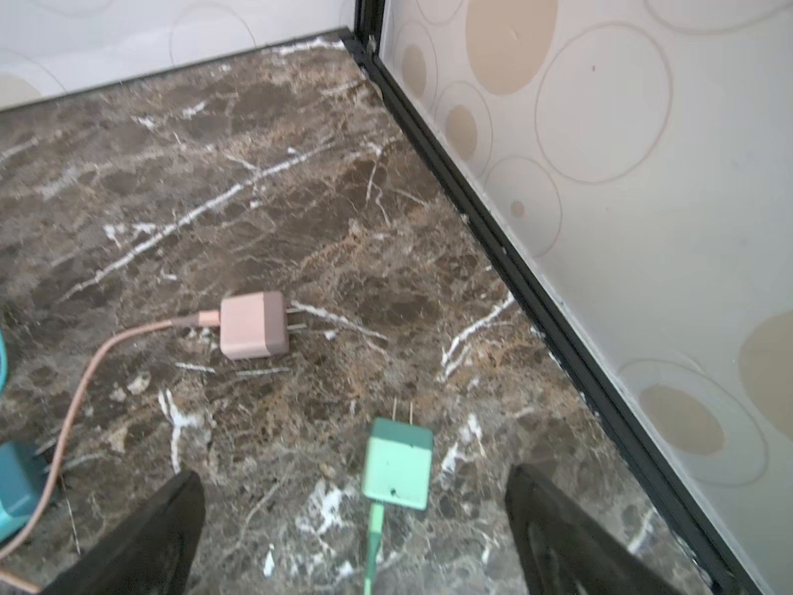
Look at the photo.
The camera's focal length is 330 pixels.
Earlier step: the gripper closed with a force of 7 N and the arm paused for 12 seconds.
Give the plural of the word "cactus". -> Cacti or cactuses
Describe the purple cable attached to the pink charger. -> The cable attached to the pink charger is pink, not purple.
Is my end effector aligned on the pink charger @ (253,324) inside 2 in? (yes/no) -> No.
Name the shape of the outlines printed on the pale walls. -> Circles and ovals
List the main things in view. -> Charger plugs, cables, a marbled surface, patterned walls, gripper fingers
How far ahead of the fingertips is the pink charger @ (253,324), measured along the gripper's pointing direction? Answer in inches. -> Approx. 5.8 in.
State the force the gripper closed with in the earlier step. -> The gripper closed with a force of 7 N.
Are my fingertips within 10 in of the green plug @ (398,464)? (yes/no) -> Yes.
